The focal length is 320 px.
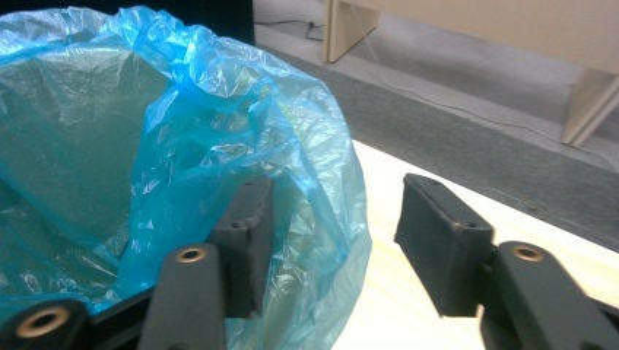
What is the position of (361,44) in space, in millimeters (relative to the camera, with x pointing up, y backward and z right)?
(781, -1892, 313)

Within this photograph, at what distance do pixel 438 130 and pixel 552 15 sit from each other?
55.1 centimetres

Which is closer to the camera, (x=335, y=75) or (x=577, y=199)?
(x=577, y=199)

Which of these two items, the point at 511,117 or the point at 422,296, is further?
the point at 511,117

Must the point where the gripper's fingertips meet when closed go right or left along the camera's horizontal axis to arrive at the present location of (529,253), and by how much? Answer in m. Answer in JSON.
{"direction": "right", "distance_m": 0.038}

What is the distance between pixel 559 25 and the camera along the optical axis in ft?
3.688

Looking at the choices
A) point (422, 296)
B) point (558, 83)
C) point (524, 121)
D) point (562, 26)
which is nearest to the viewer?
point (422, 296)

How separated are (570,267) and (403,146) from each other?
3.474 feet

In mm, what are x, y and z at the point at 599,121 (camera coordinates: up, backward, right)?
(210, -1244, 1145)

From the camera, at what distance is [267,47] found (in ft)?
6.111

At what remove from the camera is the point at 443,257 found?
0.078 m

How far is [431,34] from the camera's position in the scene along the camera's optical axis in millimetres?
1988

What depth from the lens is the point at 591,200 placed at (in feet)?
3.829

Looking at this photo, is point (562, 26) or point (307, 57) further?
point (307, 57)

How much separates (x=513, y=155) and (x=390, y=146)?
509 mm

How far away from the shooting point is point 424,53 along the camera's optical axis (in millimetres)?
1841

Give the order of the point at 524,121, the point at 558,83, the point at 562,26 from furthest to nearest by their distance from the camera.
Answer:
the point at 558,83, the point at 524,121, the point at 562,26

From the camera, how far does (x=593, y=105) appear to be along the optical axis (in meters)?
1.238

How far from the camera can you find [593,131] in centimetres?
141.3

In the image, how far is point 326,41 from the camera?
5.414 ft

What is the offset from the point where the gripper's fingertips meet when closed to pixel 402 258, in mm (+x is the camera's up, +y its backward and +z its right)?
(-78, -206, 85)

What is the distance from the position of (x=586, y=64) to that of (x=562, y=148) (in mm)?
350

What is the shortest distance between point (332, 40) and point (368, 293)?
1561 millimetres

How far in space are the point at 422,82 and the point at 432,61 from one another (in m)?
0.231

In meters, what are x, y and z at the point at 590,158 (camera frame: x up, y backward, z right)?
(0.069, -1.308, 1.169)

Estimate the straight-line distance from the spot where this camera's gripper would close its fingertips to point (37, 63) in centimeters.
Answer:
14.6

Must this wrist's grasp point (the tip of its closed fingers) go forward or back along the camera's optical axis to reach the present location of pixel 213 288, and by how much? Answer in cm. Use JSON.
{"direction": "back", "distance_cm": 5.7}
